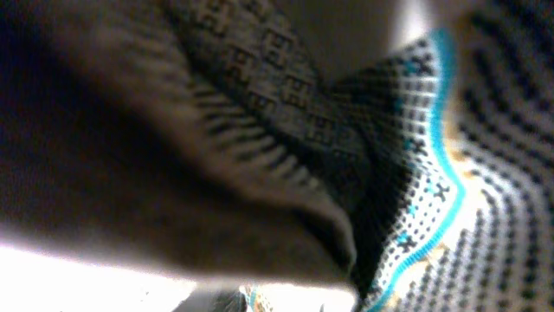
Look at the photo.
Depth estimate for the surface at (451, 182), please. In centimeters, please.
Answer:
6.8 cm
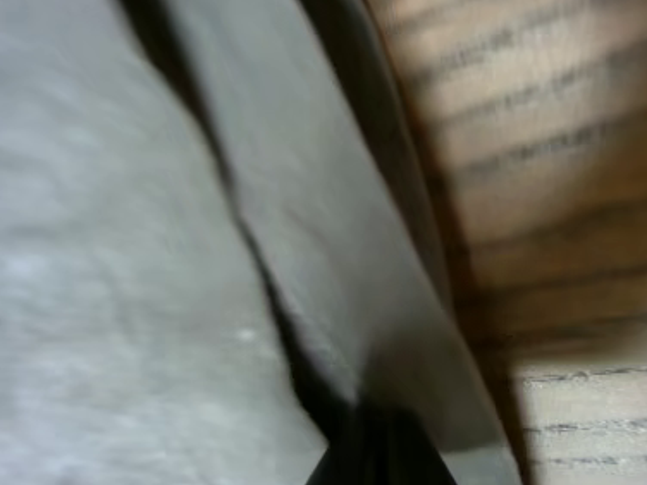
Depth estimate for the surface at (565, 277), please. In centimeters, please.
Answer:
8.3 cm
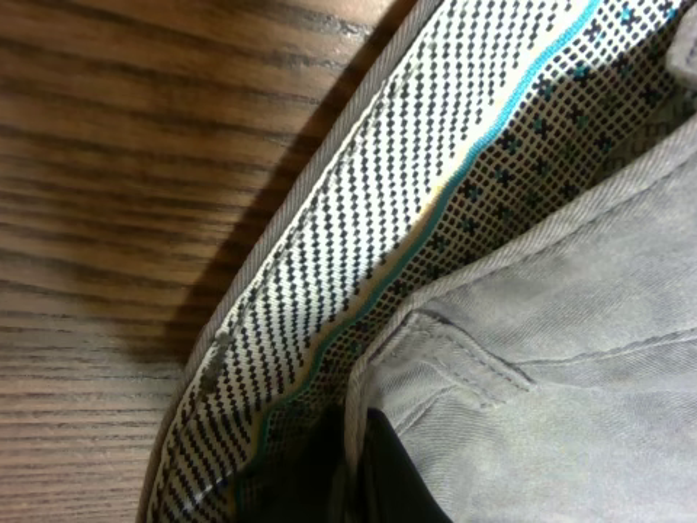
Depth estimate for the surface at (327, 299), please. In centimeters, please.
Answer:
8.7 cm
